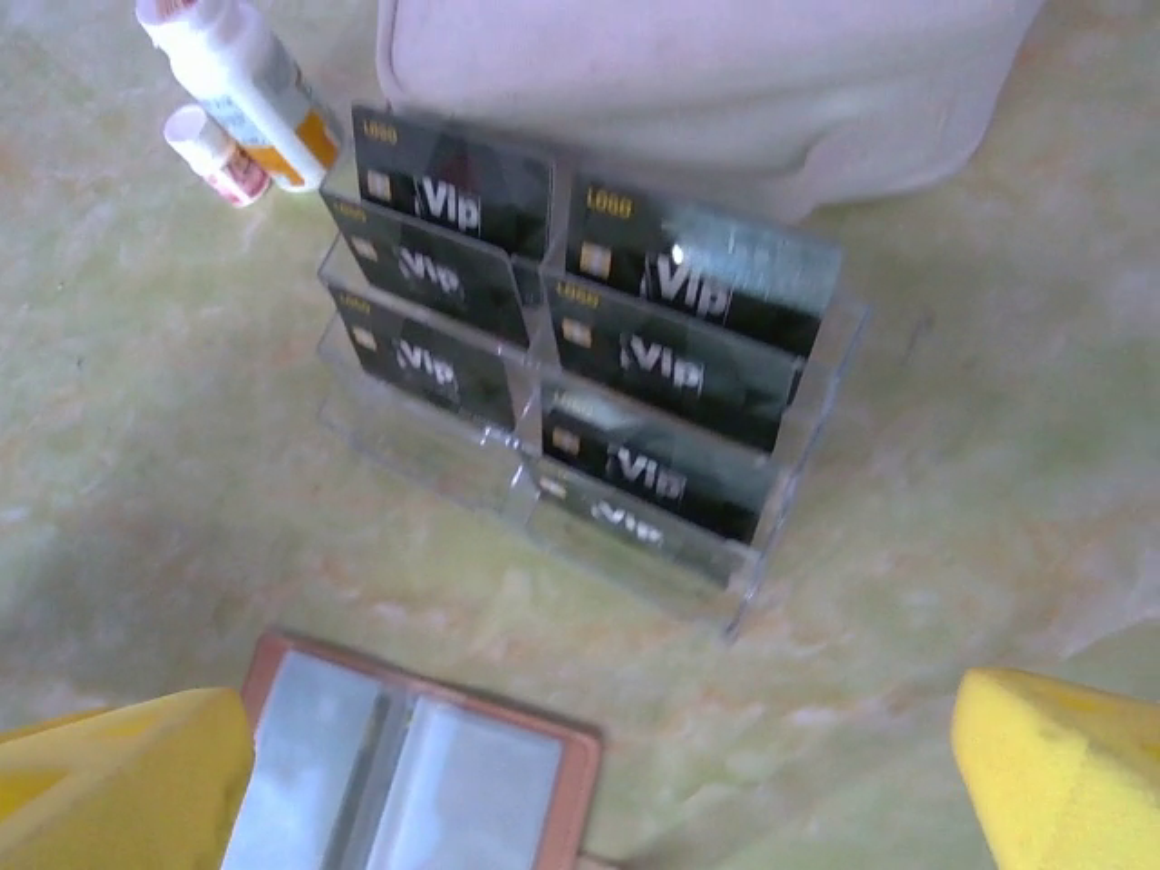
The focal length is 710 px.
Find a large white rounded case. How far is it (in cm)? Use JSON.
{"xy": [707, 73], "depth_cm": 24.8}
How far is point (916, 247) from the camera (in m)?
0.305
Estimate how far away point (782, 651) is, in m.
0.267
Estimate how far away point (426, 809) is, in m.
0.271
